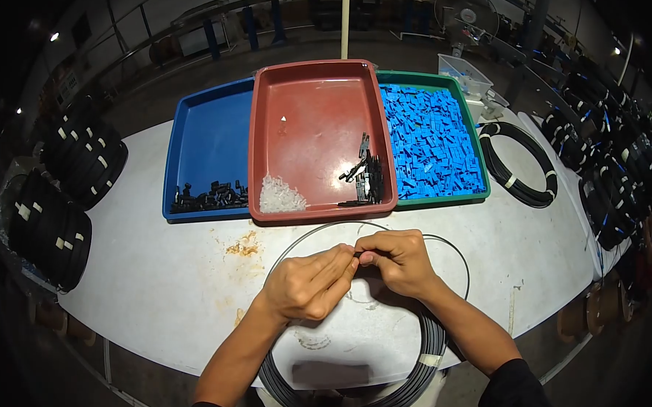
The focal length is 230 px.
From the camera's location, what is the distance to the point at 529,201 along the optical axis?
0.392 m

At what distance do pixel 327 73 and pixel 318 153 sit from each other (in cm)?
21.7

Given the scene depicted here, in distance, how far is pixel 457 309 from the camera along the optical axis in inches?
9.28

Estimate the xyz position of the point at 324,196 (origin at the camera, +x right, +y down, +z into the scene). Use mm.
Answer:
(-2, -14, 437)

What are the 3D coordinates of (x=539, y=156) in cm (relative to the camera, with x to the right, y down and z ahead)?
(68.2, -15.3, 46.5)

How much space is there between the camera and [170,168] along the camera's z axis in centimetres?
42.8

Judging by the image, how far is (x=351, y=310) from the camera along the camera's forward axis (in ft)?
1.063

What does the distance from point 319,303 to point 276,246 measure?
0.659 feet

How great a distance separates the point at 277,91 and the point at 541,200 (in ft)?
2.364

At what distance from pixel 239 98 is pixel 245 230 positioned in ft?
1.042

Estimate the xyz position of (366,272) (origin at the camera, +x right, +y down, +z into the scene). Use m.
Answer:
(0.066, 0.114, 0.356)

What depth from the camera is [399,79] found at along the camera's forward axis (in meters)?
0.458

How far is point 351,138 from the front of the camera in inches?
17.76

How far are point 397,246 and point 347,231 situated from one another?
0.523 ft

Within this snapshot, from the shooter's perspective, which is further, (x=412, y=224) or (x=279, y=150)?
(x=279, y=150)

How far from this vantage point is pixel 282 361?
0.918 ft

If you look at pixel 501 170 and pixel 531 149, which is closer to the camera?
pixel 501 170

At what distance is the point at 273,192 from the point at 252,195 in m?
0.046

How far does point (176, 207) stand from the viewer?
42.7 centimetres

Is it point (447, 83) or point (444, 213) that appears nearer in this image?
point (444, 213)

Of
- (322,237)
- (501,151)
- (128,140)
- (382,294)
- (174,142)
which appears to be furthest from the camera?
(128,140)

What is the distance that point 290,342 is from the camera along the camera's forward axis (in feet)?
0.977

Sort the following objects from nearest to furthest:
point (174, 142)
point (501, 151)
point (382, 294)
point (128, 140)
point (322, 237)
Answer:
point (382, 294)
point (322, 237)
point (174, 142)
point (501, 151)
point (128, 140)
